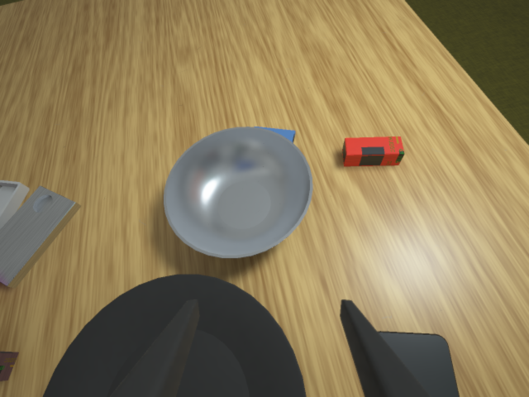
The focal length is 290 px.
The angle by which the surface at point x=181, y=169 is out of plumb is 20°.
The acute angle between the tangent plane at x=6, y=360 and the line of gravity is 0°.
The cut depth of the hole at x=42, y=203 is 0.6 cm.
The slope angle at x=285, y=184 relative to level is 40°.
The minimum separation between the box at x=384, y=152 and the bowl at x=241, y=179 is 6.2 cm.
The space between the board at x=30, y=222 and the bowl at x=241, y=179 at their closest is 15.0 cm.
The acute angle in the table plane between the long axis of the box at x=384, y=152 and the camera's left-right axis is 3°.
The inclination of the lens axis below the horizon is 61°.
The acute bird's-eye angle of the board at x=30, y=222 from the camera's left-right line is 65°.
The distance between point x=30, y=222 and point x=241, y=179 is 28.3 cm.
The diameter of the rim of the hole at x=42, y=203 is 2.7 cm.
